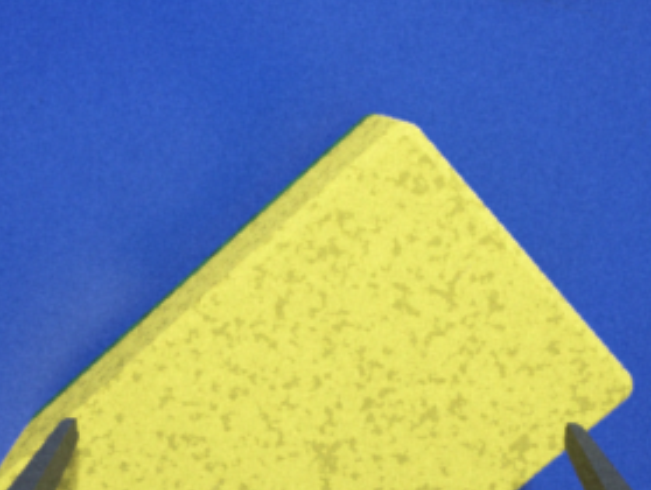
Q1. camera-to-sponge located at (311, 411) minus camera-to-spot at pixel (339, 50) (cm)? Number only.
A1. -2.1

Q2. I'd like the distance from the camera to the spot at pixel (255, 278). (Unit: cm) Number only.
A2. 12.4

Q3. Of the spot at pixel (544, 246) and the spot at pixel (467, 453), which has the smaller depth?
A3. spot at pixel (467, 453)

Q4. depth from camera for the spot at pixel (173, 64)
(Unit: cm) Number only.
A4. 14.9

